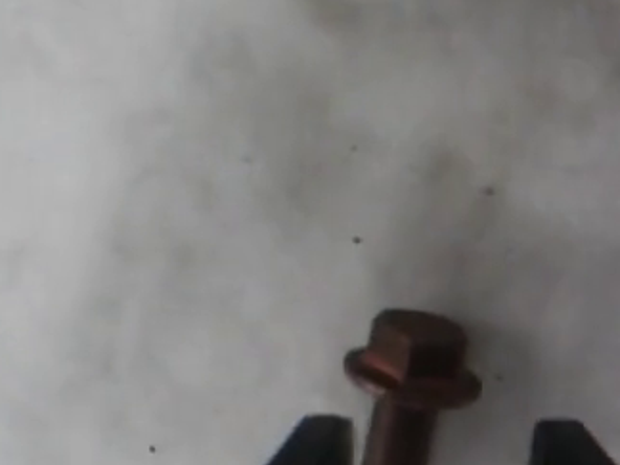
Which one is farther, camera-wise: the bolt @ (402,410) or the desk @ (108,102)?

The desk.

Estimate depth: the spot at pixel (228,123). [mm] A rough figure will do. Spell it out.

One hundred fifty millimetres.

Please determine whether the spot at pixel (619,54) is closer to the camera than the spot at pixel (192,113).

Yes.

Estimate the distance between the camera and the spot at pixel (362,184). [mm] A rough figure will do. Spell it out.

One hundred forty-four millimetres.

Could you estimate how far the spot at pixel (219,85) is from the camera in mm? A rough figure will do. Spell it out.

One hundred fifty millimetres.

